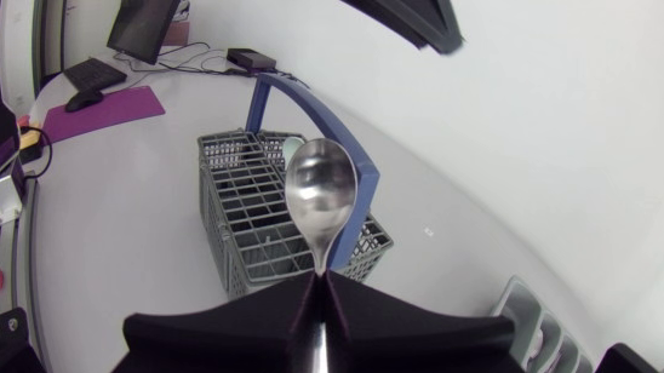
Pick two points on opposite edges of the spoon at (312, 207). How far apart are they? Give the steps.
Actual size ≈ 2.4 cm
Opposite edges: (287, 207), (353, 207)
Apparent size = 353 - 287 = 66 px
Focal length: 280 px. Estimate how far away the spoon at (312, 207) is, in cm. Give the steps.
Distance from the camera = focal length · actual size / apparent size = 280 · 2.4 / 66 = 10.2 cm
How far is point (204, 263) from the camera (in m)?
0.317
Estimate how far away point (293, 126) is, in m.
0.683
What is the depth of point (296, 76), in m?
1.031
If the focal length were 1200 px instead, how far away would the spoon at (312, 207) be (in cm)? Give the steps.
Distance from the camera = focal length · actual size / apparent size = 1200 · 2.4 / 66 = 43.6 cm
